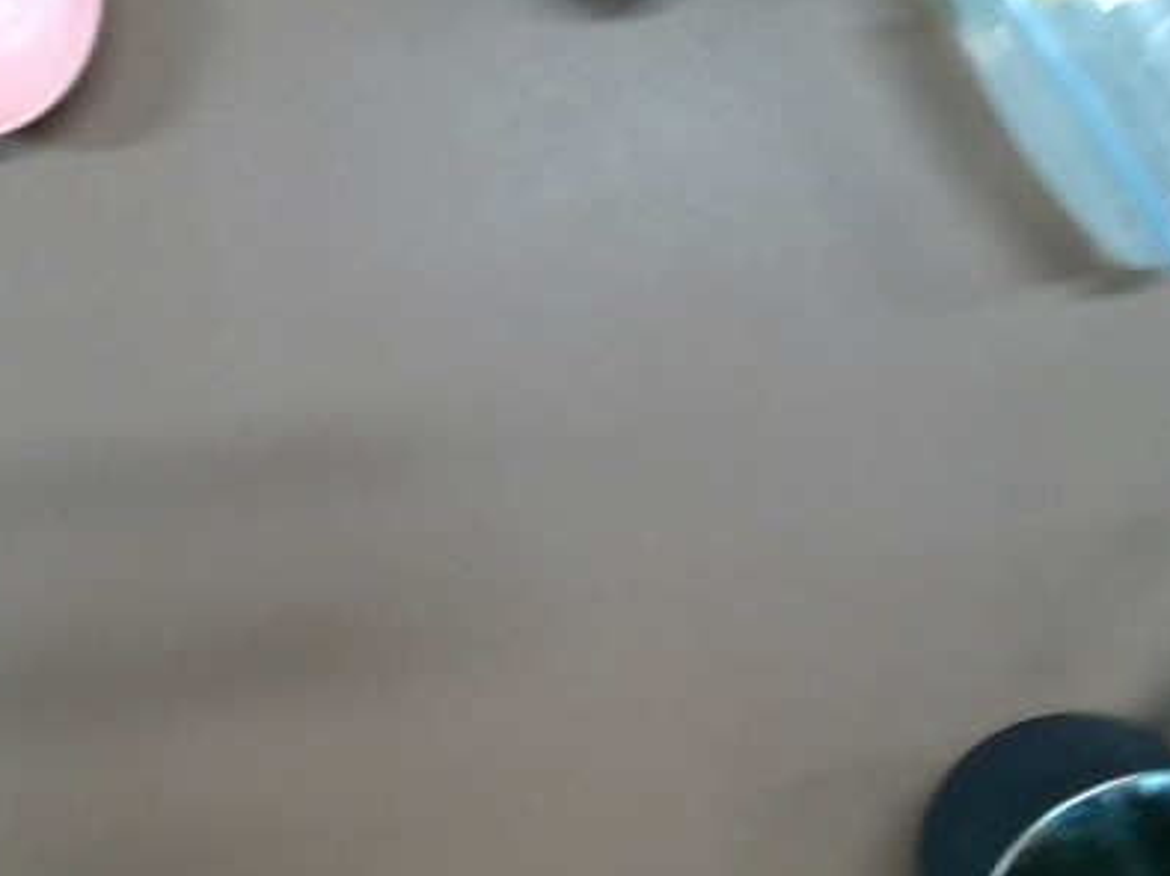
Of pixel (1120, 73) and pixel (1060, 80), pixel (1120, 73) is lower.
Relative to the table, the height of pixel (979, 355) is 0.0 inches.
